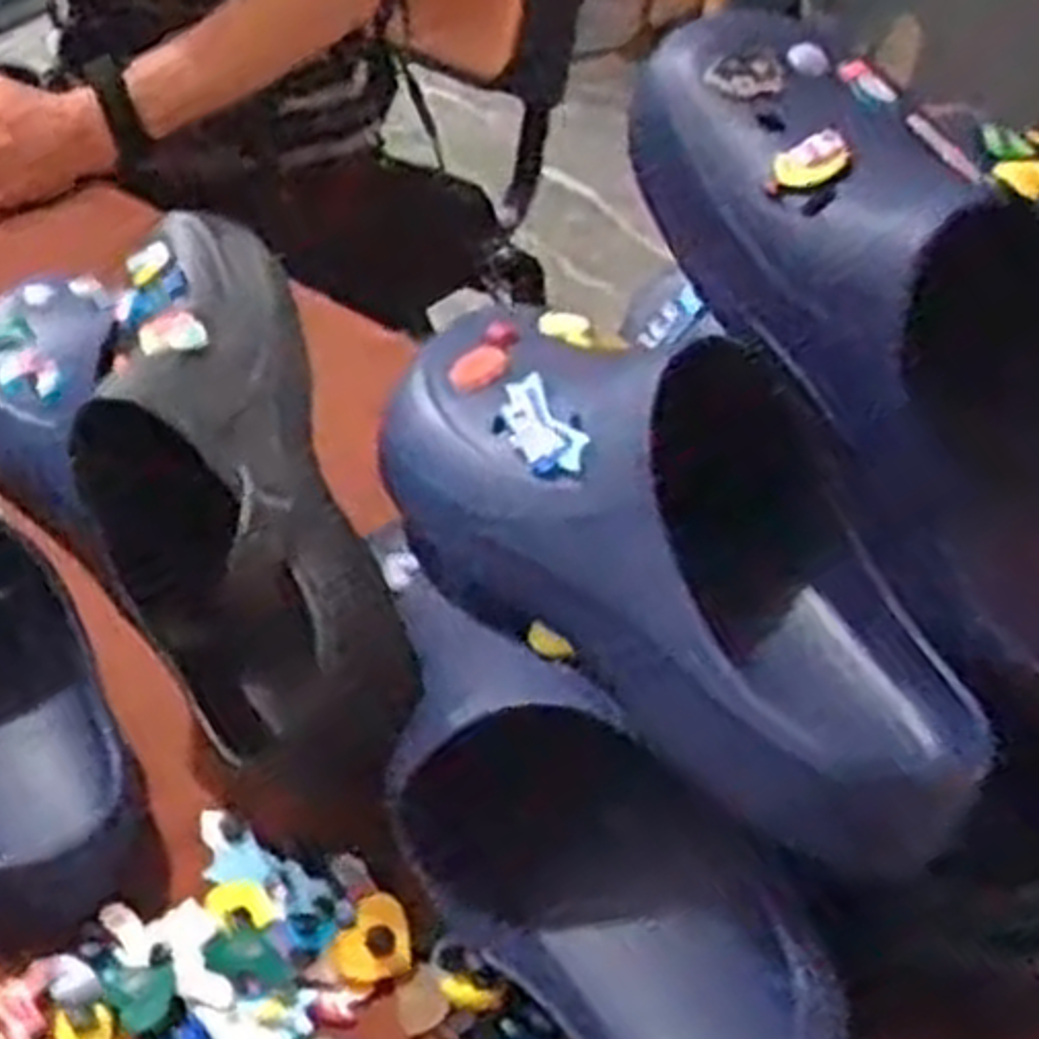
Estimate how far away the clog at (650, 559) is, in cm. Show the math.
Edge pixels: (428, 341), (992, 769)
Actual size ~ 26.8 cm
Apparent size = sqrt((992 - 428)**2 + (769 - 341)**2) = 708 px
Focal length ~ 1520 px
Distance from the camera = focal length * actual size / apparent size = 1520 * 26.8 / 708 = 57.5 cm
